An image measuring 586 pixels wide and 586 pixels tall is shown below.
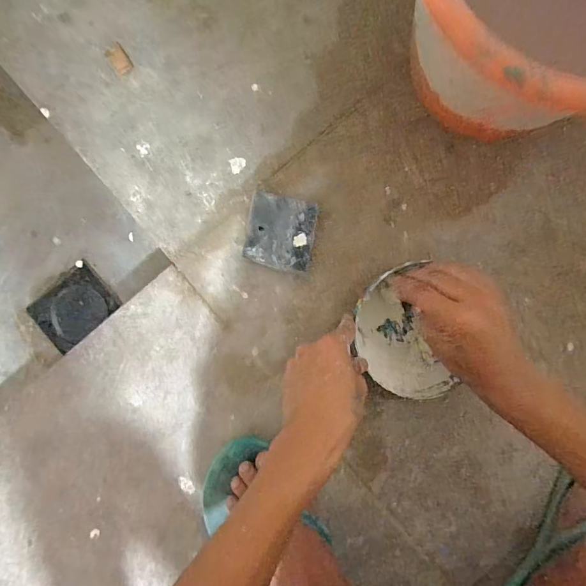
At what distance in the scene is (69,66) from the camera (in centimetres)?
46.5

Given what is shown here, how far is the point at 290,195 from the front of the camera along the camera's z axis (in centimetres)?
45.9

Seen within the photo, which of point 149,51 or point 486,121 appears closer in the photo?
point 486,121

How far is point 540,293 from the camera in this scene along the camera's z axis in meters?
0.468

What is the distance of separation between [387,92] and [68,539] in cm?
61.6

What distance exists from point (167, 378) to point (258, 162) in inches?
10.51

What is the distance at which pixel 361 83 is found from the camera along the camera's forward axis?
1.532ft

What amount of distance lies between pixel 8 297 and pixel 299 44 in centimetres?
49.6

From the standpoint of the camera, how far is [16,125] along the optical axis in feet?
1.834

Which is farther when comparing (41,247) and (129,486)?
(41,247)

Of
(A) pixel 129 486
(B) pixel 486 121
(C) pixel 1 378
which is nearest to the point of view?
(B) pixel 486 121

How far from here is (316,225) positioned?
1.510 ft

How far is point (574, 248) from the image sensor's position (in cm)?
47.1

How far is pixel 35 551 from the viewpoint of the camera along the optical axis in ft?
1.472

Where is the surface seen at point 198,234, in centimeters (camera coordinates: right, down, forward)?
(-10.8, -6.6, 46.0)

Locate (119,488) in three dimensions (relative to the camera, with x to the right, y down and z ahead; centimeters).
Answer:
(-19.5, 22.0, 45.6)

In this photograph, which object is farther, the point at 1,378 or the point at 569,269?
the point at 1,378

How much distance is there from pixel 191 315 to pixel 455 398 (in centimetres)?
31.5

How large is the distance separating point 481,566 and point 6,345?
65.5 centimetres

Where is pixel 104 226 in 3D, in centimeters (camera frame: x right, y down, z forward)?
(-25.9, -9.2, 55.6)

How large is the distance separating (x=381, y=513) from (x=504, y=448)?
6.23 inches

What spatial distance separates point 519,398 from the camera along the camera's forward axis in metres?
0.344

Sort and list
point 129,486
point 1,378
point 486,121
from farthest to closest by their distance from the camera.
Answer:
1. point 1,378
2. point 129,486
3. point 486,121
